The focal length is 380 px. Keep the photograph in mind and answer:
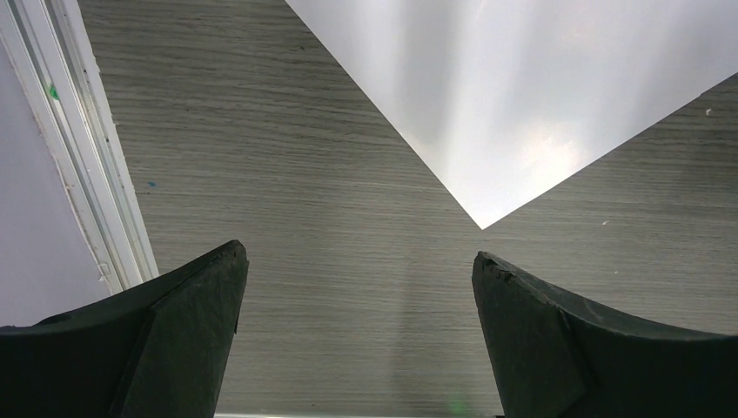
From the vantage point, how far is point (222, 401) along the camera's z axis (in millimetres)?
319

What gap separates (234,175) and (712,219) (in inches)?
10.98

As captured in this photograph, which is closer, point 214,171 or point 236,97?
point 236,97

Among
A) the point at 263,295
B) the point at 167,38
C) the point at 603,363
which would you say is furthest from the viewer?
the point at 263,295

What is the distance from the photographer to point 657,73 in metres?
0.174

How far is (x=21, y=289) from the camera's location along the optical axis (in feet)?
0.787

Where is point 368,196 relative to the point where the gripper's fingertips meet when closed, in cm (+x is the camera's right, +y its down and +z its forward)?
(0.3, -2.6, 5.9)

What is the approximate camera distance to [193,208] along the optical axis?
0.211 metres

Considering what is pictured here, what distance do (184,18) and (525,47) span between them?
148mm

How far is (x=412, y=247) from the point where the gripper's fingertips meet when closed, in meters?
0.086

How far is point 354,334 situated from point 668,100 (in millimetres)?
232

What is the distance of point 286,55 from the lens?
0.167 m

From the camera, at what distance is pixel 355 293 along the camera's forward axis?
25.0 cm

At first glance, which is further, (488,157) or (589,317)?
(488,157)

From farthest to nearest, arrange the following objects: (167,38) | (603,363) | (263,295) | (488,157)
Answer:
(263,295) > (488,157) > (167,38) > (603,363)

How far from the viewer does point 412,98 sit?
0.587ft

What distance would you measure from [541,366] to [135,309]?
0.311 ft

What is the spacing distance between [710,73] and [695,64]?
10 mm

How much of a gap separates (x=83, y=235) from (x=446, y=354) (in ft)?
0.866

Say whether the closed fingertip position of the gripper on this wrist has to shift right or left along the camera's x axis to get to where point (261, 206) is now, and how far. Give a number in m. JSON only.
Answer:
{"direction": "left", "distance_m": 0.057}

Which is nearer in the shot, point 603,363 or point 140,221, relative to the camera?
point 603,363

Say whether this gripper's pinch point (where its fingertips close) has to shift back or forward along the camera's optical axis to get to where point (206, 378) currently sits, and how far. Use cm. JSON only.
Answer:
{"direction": "back", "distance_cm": 3.8}

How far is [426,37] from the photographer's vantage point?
0.537 ft

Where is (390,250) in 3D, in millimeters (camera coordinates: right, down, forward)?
(13, 25, 230)

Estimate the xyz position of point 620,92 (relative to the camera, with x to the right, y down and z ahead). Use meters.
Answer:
(0.121, -0.056, 0.179)

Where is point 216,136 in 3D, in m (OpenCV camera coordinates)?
(-0.076, -0.037, 0.187)

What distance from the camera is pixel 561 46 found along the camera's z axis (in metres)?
0.167
